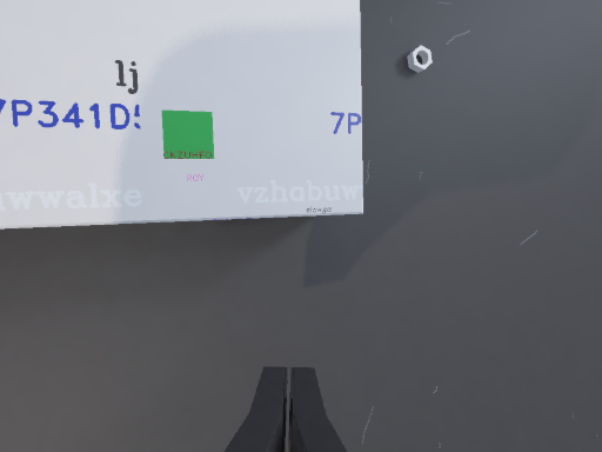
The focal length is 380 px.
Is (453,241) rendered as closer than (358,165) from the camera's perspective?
No

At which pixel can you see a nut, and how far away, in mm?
(425, 57), 182 mm

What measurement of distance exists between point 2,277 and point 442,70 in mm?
210

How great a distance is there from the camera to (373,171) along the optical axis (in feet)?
0.59

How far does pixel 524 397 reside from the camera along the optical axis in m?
0.22

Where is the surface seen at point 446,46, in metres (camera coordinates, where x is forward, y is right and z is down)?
(0.188, 0.072, -0.089)

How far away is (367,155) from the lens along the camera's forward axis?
7.06 inches

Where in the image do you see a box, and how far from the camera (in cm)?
(179, 111), 11.5 cm

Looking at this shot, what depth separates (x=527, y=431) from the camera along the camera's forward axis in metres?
0.22

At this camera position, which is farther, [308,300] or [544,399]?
[544,399]

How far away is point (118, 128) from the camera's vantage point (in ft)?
0.36

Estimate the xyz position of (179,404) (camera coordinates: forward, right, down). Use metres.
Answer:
(0.162, -0.052, 0.076)

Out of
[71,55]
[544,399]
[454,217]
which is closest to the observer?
[71,55]

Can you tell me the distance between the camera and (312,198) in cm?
12.8

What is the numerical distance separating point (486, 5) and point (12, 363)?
266mm

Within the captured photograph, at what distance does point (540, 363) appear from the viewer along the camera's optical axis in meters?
0.22

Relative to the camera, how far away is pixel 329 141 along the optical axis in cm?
12.9

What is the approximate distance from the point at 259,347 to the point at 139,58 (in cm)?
12.3

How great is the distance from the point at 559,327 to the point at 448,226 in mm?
98
